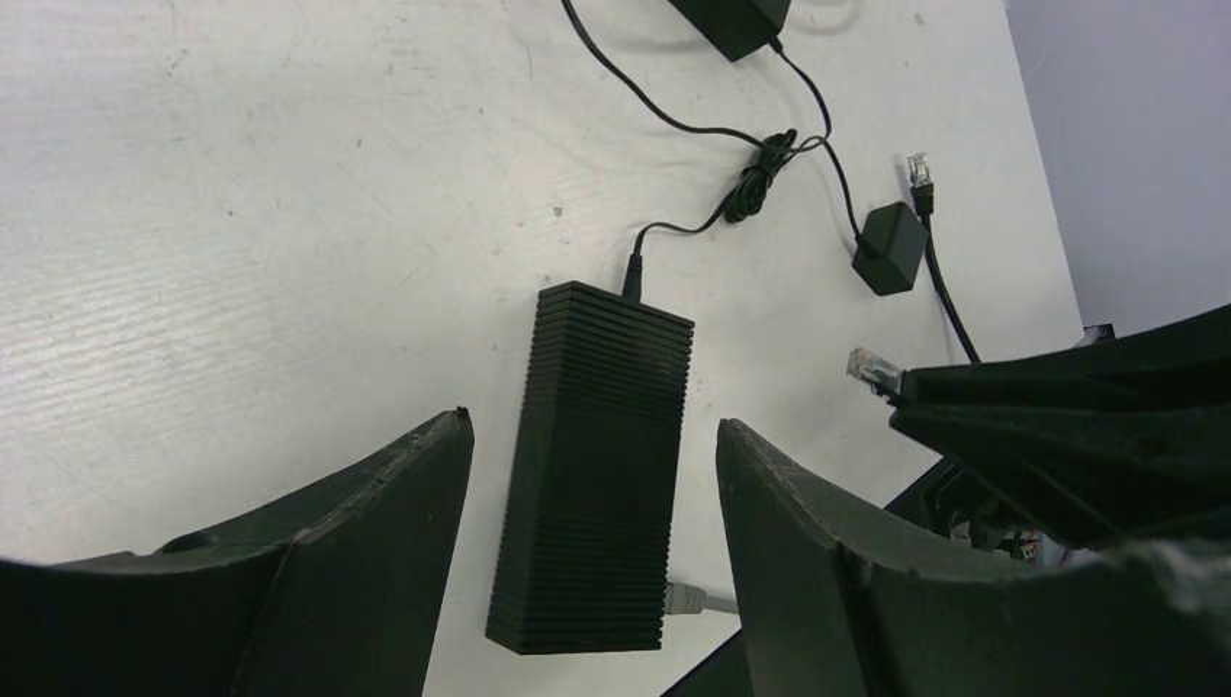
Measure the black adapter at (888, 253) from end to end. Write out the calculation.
Real span ≈ 5.8 cm
Edges: (876, 293), (905, 204)
Apparent span = √((905 − 876)² + (293 − 204)²) = 94 px
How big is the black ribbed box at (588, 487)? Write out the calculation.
Real span ≈ 13.8 cm
Edges: (571, 653), (609, 293)
Apparent span = √((609 − 571)² + (653 − 293)²) = 362 px
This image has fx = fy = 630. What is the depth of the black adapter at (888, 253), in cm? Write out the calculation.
Depth = focal length × real span / apparent span = 630 × 5.8 / 94 = 38.9 cm
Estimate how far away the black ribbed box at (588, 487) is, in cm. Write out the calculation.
Depth = focal length × real span / apparent span = 630 × 13.8 / 362 = 24.0 cm
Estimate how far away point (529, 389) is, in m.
0.255
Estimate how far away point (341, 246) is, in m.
0.224
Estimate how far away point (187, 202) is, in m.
0.199
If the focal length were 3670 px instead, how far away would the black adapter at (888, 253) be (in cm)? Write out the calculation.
Depth = focal length × real span / apparent span = 3670 × 5.8 / 94 = 226.4 cm
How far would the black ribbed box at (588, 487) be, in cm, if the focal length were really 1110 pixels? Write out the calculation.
Depth = focal length × real span / apparent span = 1110 × 13.8 / 362 = 42.3 cm
